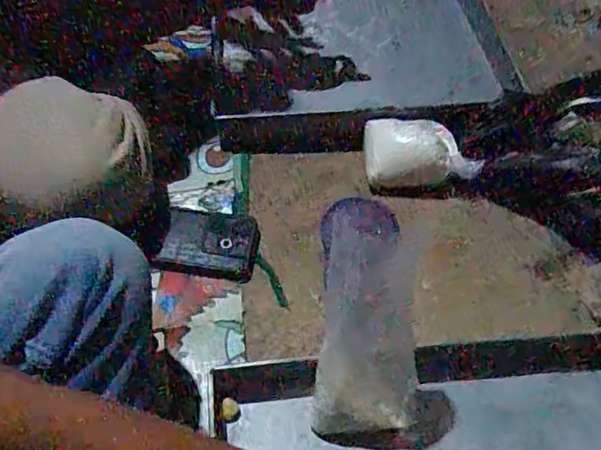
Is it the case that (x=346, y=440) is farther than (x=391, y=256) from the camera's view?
No

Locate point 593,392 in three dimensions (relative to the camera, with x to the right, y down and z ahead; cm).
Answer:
(28.9, 16.6, 54.0)

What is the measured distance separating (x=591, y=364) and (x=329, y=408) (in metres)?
0.27

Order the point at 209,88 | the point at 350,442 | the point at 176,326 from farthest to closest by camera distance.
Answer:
the point at 209,88
the point at 176,326
the point at 350,442

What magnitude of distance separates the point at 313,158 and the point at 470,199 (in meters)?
0.20

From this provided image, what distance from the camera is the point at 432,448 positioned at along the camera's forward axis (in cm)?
50.0

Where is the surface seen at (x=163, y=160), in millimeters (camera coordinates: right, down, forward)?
(-167, -78, 628)

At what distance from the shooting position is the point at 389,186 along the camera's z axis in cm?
66.6

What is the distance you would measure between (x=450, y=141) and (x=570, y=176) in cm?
13.5

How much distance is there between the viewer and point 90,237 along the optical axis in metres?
0.39

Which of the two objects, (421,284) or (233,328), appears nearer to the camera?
(233,328)

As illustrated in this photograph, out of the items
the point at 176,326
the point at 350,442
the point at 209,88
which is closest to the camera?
the point at 350,442

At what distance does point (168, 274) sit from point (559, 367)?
0.42 m

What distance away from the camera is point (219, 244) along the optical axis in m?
0.60

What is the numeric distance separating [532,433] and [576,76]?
1.230 feet

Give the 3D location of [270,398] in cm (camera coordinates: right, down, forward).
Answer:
(-3.0, 17.1, 51.7)

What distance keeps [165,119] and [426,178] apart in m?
0.33

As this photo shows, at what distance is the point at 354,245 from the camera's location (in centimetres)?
62.3

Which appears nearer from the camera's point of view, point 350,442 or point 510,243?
point 350,442

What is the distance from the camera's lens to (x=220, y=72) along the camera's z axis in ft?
1.93

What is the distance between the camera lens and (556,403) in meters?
0.54

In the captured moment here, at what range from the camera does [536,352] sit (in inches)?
21.65

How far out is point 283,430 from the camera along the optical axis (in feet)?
1.65
